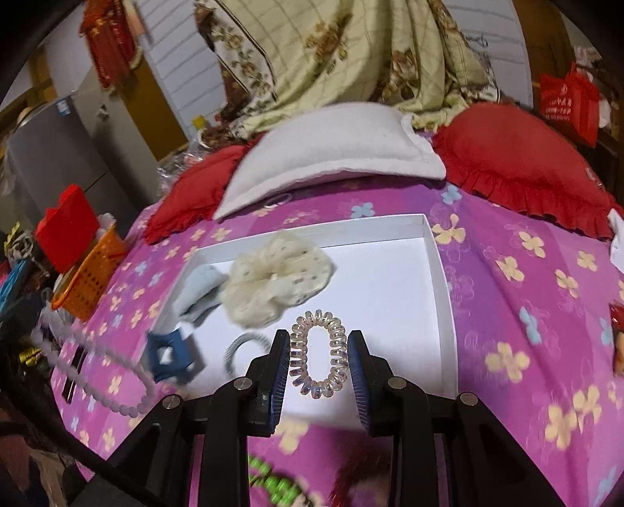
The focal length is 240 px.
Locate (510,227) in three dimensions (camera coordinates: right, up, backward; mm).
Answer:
(244, 62, -220)

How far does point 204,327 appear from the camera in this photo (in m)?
0.28

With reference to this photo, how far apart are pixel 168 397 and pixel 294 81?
3.165ft

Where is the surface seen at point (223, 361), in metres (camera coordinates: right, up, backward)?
(-0.097, -0.090, -0.233)

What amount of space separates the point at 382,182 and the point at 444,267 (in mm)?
202

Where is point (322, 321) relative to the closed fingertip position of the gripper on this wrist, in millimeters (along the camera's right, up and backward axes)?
(4, 11, -9)

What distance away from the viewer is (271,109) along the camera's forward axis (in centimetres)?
73.4

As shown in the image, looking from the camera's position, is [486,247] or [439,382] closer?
[439,382]

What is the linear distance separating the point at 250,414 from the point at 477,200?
346 millimetres

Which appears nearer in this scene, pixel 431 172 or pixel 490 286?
pixel 490 286

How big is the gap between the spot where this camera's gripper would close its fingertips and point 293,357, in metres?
0.01

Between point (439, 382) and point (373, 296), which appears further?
point (373, 296)

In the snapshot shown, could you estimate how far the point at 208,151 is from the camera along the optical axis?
0.79 m

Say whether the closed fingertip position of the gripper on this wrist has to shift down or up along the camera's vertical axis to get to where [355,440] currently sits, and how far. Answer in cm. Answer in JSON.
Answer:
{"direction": "down", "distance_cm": 8.7}

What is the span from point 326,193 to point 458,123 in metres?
0.29

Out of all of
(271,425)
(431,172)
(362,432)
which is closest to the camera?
(271,425)

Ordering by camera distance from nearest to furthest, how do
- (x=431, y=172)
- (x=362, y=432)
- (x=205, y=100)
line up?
(x=362, y=432), (x=431, y=172), (x=205, y=100)

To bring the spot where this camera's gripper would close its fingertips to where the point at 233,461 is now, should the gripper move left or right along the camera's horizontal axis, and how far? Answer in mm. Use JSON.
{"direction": "left", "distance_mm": 22}

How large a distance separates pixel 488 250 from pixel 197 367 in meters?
0.35

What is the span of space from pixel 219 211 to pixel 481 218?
0.45 m

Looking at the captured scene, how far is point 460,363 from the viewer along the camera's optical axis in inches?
6.26

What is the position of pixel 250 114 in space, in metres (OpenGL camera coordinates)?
(-0.245, 0.624, -0.748)

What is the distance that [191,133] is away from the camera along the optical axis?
1.02 metres

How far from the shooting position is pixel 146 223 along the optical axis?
24.38 inches

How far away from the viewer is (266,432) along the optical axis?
63mm

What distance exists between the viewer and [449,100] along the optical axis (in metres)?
0.59

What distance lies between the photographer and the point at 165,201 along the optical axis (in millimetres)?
551
